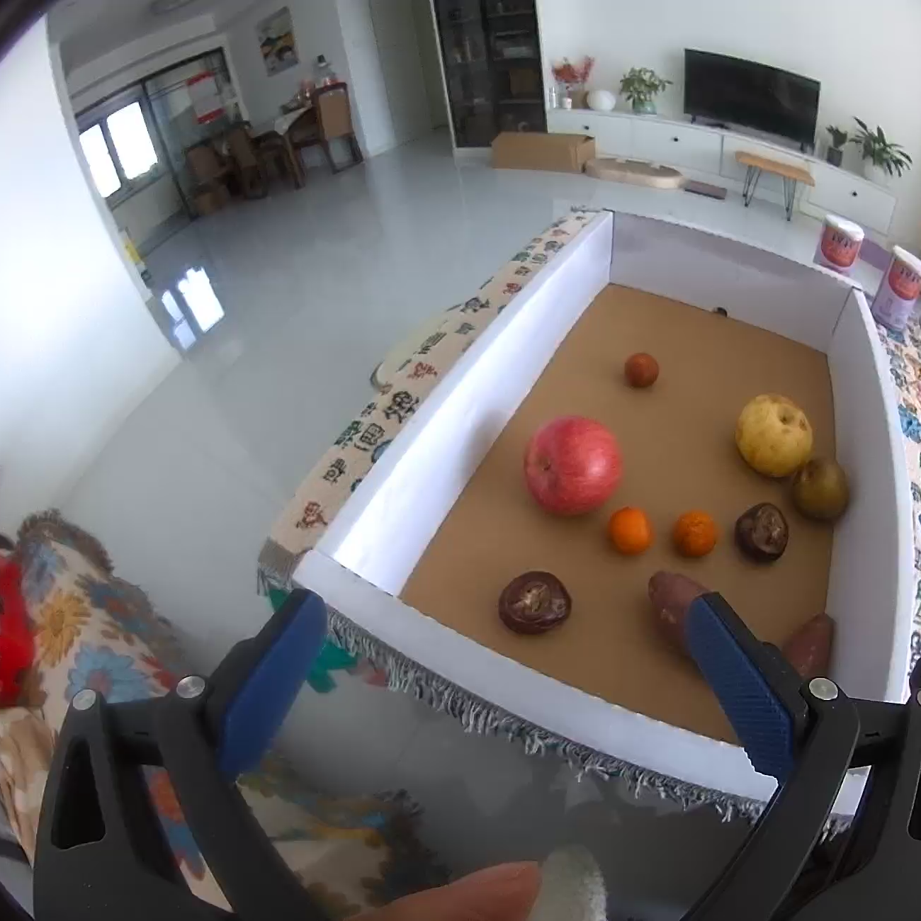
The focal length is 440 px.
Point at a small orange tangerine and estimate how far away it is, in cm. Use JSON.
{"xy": [629, 526], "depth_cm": 27.5}
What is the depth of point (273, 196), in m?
3.017
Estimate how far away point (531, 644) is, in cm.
26.4
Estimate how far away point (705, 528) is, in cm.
27.6
